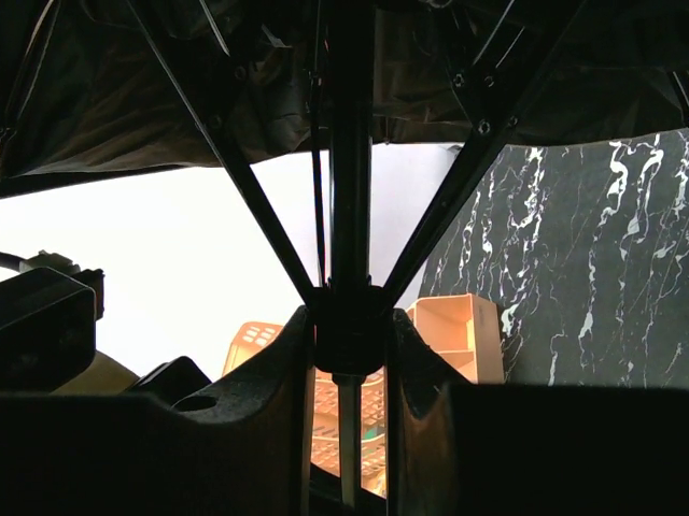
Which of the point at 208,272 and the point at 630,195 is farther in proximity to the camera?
the point at 208,272

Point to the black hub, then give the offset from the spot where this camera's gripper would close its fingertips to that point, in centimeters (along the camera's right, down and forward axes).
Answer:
(350, 333), offset (-0.1, 0.2, -1.8)

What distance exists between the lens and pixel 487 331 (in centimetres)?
57.5

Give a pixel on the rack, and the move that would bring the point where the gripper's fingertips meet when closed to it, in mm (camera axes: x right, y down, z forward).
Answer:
(454, 328), offset (142, 73, 454)

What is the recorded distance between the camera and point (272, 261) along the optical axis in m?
0.797

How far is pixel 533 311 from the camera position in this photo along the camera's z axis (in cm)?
54.0

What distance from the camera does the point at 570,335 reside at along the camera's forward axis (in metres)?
0.474

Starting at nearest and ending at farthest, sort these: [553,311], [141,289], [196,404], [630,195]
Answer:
[196,404] → [630,195] → [553,311] → [141,289]

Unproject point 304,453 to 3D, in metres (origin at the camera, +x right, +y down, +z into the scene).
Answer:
(-0.009, 0.043, 0.104)

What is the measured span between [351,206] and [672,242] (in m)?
0.410

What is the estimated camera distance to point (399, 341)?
4.27 inches

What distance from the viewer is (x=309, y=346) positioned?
11.8 centimetres

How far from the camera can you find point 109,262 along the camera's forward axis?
27.99 inches

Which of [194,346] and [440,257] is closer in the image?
[194,346]

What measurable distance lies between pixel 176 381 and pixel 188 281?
0.573 m

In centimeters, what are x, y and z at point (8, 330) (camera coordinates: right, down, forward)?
(-11.9, 2.6, 17.2)

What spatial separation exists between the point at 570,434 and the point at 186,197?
0.788m

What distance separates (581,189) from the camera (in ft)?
1.765
